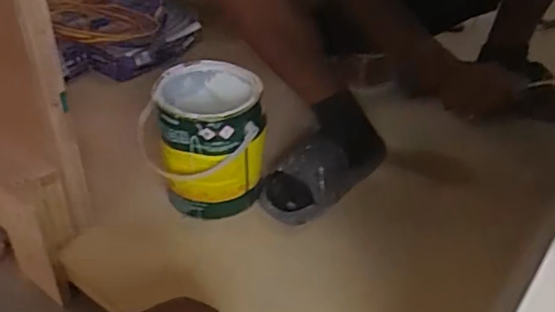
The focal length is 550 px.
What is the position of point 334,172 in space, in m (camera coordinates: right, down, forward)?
(0.098, 0.029, 0.957)

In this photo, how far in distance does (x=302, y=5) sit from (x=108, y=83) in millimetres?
436

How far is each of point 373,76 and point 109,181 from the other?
1.883 feet

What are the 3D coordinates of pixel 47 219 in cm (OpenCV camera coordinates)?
(-31.8, 8.8, 76.7)

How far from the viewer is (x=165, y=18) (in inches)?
51.97

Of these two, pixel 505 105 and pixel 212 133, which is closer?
pixel 212 133

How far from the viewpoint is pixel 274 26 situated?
118.2 cm

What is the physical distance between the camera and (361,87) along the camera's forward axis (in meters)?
1.181

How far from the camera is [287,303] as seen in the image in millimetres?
772

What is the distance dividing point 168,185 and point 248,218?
136 mm

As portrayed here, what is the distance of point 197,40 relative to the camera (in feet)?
4.158

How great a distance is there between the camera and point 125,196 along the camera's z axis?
0.942 meters

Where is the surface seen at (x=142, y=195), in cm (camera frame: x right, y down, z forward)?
(-22.5, 6.5, 92.1)

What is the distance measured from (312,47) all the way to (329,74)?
0.270ft

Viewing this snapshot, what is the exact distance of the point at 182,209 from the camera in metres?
0.887

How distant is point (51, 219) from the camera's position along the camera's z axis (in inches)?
30.40

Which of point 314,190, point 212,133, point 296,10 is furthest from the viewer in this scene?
point 296,10

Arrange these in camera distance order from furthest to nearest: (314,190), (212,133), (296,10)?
(296,10)
(314,190)
(212,133)

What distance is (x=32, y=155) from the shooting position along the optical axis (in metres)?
0.771

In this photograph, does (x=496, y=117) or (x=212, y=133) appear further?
(x=496, y=117)

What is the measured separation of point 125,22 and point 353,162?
682mm

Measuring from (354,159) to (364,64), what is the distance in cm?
27.3

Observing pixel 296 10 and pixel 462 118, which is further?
pixel 296 10
